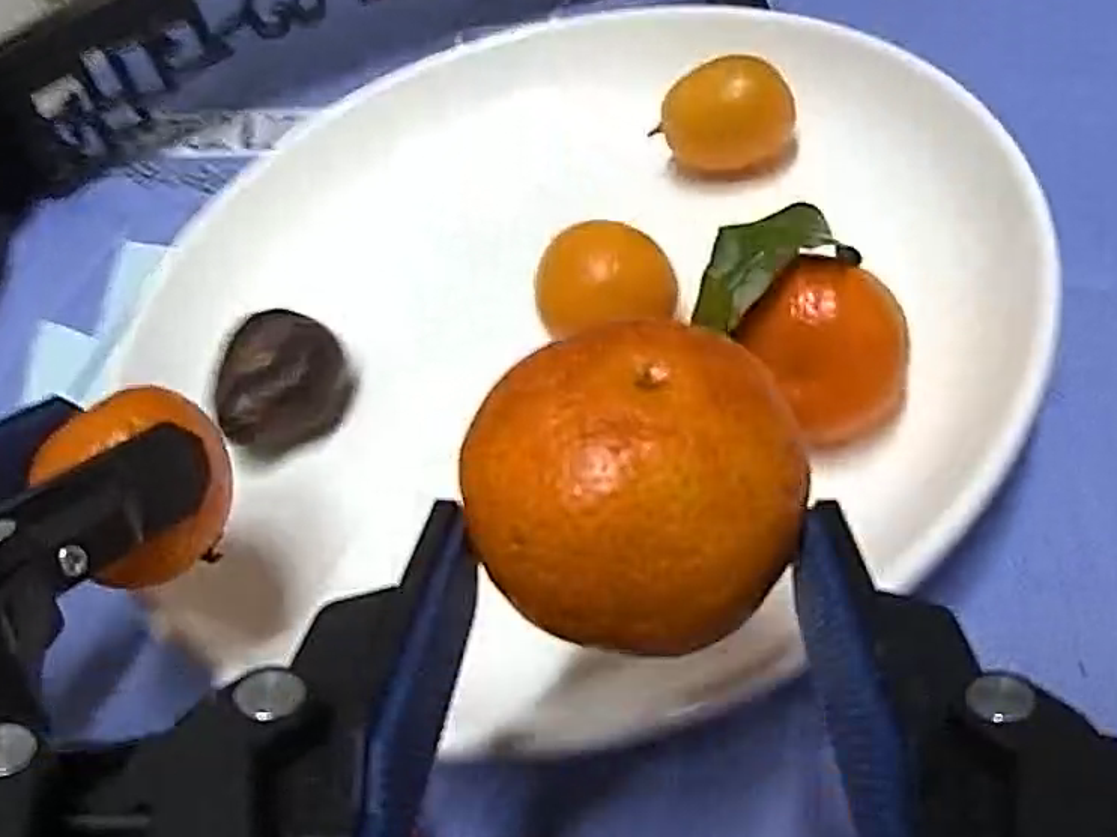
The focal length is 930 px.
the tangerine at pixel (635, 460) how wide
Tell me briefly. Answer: I'd put it at 1.7 inches.
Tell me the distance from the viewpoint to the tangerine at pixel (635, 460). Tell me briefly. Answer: Close to 4.0 inches.
